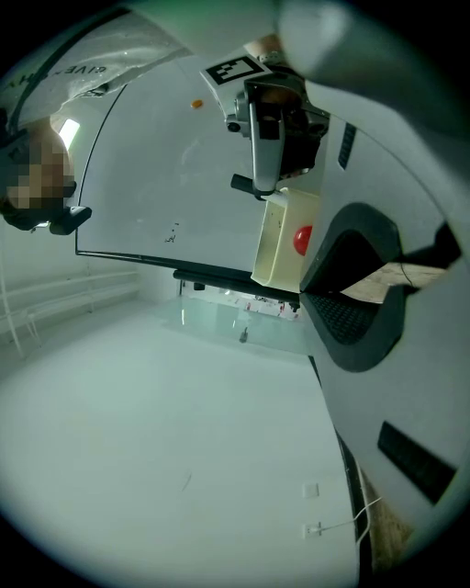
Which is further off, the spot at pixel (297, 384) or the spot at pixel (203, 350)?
The spot at pixel (203, 350) is deeper.
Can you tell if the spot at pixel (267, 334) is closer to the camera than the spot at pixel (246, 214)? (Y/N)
N
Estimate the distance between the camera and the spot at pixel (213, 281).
The camera is 27 centimeters from the spot at pixel (213, 281).
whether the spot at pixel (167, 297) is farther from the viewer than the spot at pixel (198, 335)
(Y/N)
Y
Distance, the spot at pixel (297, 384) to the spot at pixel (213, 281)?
The distance is about 162 centimeters.
